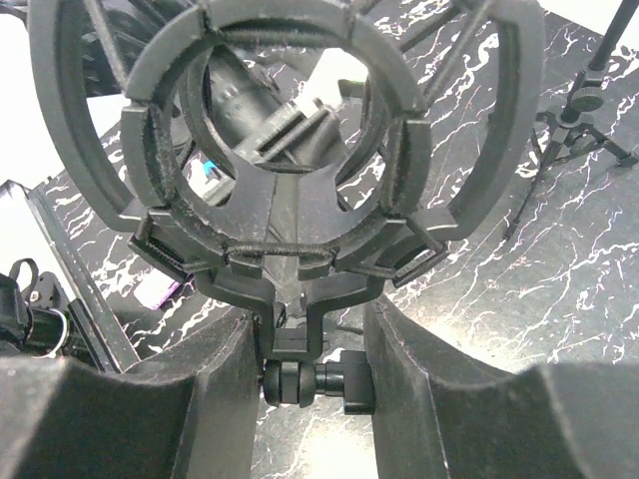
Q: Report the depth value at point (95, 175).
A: Point (95, 175) appears at a camera distance of 7.6 cm.
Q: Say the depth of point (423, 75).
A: The distance between the camera and point (423, 75) comes out to 53.1 cm.
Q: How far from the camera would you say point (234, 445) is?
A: Point (234, 445) sits 8.6 cm from the camera.
